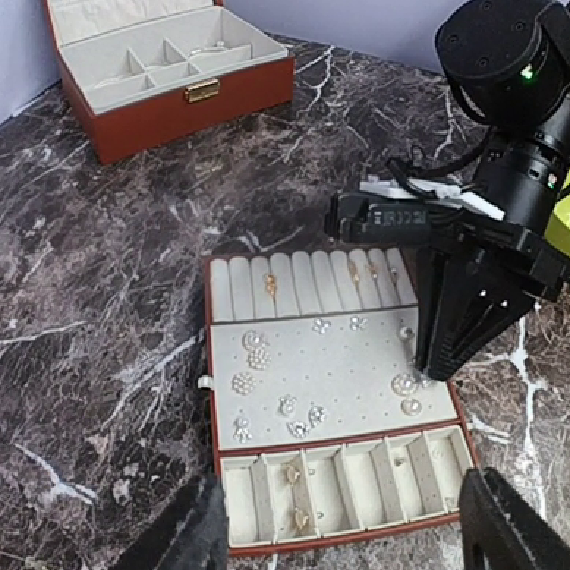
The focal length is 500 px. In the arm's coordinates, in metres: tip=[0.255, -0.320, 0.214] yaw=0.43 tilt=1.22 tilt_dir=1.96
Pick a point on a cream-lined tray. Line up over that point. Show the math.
Cream-lined tray: pixel (340, 447)
Spot straight below the gripper: below the image
Offset right in the image ≈ 0.017 m
Offset up in the image ≈ 0.081 m
Image right, in the arm's axes = (cos(yaw), sin(yaw)) = (cos(0.43), sin(0.43)) = (0.909, 0.417)
Image up, in the arm's axes = (-sin(yaw), cos(yaw)) = (-0.417, 0.909)
Move = offset right · image right + offset up · image up = 0.017 · (0.909, 0.417) + 0.081 · (-0.417, 0.909) = (-0.018, 0.081) m
Goal = tip + move = (0.255, -0.320) + (-0.018, 0.081) = (0.237, -0.239) m
Length of the move = √((-0.018)² + 0.081²) = 0.083 m
Lined up to begin with (within 0.02 m)? 0.083 ≥ 0.02, so no
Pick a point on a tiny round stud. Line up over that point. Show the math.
Tiny round stud: pixel (402, 383)
Spot straight below the gripper: below the image
Offset right in the image ≈ 0.057 m
Offset up in the image ≈ 0.124 m
Image right, in the arm's axes = (cos(yaw), sin(yaw)) = (cos(0.43), sin(0.43)) = (0.909, 0.417)
Image up, in the arm's axes = (-sin(yaw), cos(yaw)) = (-0.417, 0.909)
Move = offset right · image right + offset up · image up = 0.057 · (0.909, 0.417) + 0.124 · (-0.417, 0.909) = (0.000, 0.136) m
Goal = tip + move = (0.255, -0.320) + (0.000, 0.136) = (0.255, -0.184) m
Length of the move = √(0.000² + 0.136²) = 0.136 m
Lined up to begin with (within 0.02 m)? 0.136 ≥ 0.02, so no
